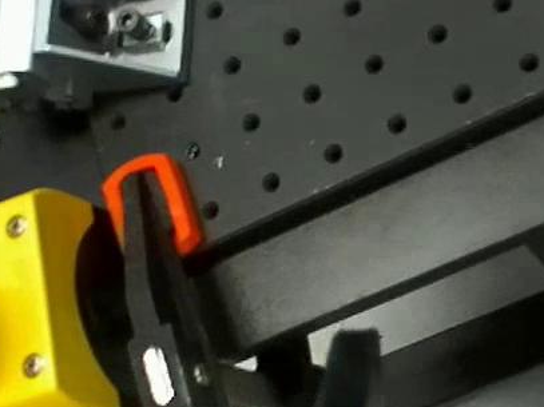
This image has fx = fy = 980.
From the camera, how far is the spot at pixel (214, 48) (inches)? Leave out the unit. 15.2
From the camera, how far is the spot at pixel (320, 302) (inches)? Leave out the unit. 13.9
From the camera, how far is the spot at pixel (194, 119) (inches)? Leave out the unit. 15.1
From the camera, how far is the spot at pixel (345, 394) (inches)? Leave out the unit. 5.2
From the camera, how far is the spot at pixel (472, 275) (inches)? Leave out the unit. 39.8
